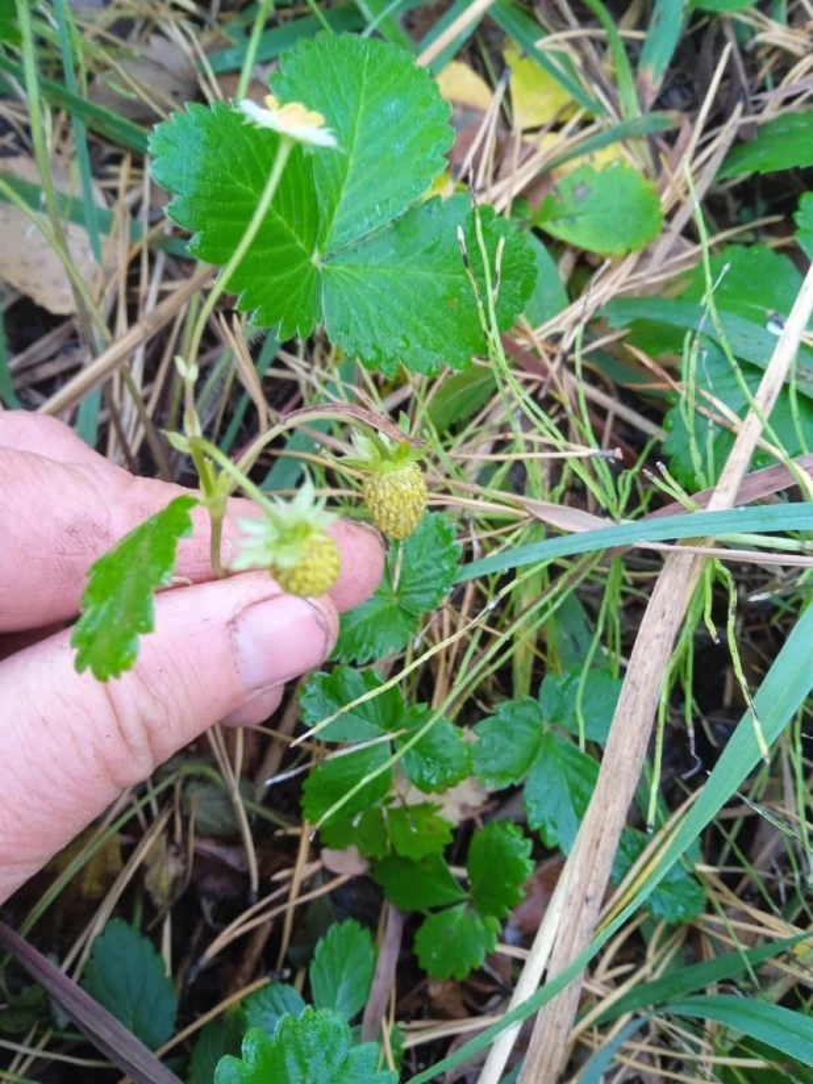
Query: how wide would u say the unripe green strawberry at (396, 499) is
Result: Approximately 0.9cm.
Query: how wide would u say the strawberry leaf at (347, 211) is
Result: Approximately 6.4cm.
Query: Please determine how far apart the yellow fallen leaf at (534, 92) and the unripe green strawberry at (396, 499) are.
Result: ~13.0cm
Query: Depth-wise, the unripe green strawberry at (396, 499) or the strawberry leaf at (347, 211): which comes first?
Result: The unripe green strawberry is nearer the lens.
